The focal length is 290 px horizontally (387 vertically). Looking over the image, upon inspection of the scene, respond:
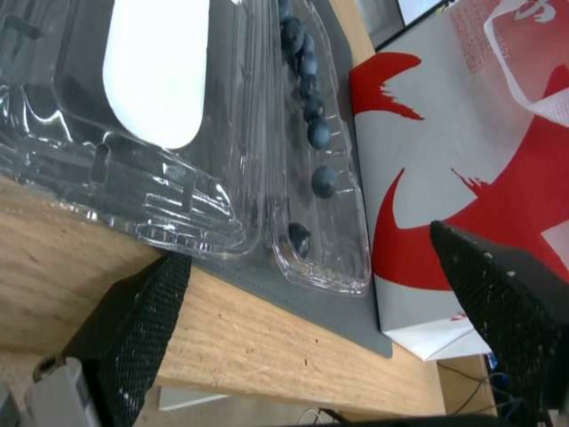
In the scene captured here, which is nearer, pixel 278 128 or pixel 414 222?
pixel 278 128

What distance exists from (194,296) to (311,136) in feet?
0.485

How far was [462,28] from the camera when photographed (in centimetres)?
33.1

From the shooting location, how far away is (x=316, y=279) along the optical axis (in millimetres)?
184

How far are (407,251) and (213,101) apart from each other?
236 millimetres

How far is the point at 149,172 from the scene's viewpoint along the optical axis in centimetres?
10.7

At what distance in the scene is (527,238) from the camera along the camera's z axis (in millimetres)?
236

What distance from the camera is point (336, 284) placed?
0.197 meters

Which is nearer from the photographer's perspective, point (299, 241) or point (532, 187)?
point (299, 241)

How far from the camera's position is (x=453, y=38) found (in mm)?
336

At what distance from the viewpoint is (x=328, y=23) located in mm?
388

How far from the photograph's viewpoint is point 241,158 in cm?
15.4

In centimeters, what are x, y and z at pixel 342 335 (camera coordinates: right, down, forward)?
(4.7, 6.7, 21.6)

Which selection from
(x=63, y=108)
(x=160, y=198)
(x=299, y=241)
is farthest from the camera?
(x=299, y=241)

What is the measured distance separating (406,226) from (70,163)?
0.295 meters

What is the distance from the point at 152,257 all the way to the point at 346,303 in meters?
0.171

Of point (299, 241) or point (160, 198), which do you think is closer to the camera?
point (160, 198)

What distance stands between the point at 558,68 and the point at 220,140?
303 mm

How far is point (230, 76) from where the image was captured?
0.161 meters

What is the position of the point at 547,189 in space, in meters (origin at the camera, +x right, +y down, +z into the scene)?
(0.222, -0.016, 0.234)

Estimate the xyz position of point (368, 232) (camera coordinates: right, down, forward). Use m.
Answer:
(0.104, 0.015, 0.341)

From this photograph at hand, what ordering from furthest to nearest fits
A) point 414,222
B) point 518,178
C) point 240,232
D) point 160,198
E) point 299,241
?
1. point 414,222
2. point 518,178
3. point 299,241
4. point 240,232
5. point 160,198

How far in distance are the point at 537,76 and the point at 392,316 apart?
21.3 centimetres
